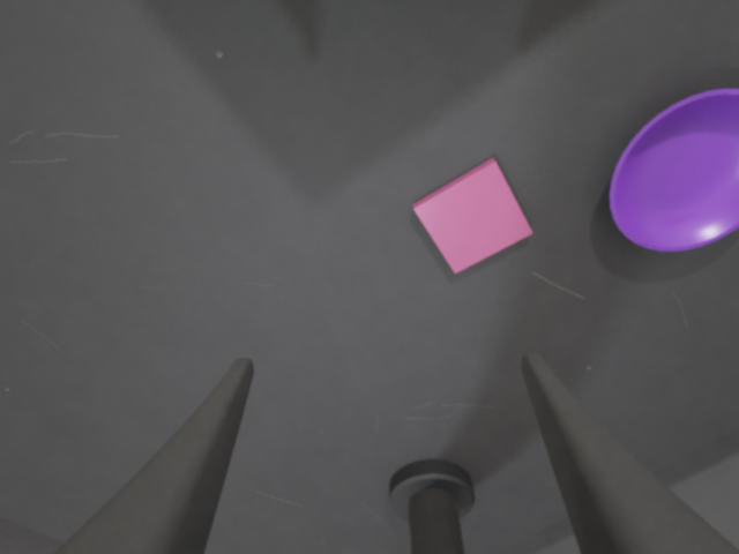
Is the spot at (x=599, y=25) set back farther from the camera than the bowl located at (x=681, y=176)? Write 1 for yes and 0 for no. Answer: 0
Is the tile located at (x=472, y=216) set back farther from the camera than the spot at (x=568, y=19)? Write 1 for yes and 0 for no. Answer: 1
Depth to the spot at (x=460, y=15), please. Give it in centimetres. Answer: Approximately 26.8 cm
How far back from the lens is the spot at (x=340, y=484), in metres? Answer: Approximately 0.499 m
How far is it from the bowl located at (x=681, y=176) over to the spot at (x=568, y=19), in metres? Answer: Approximately 0.133 m
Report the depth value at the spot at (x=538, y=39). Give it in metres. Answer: Approximately 0.274 m
